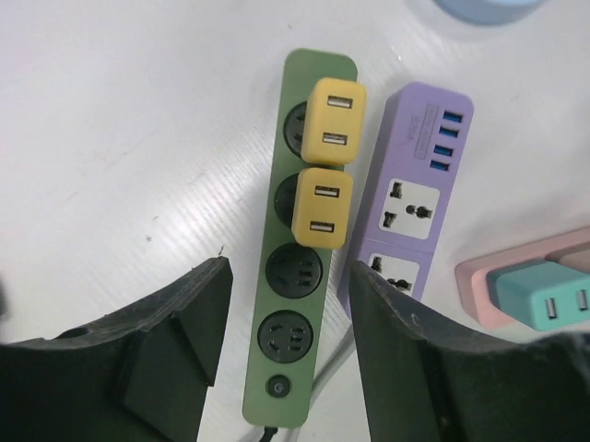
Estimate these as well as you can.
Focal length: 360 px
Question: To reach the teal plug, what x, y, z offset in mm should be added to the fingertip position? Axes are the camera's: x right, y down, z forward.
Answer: 138, 22, 45

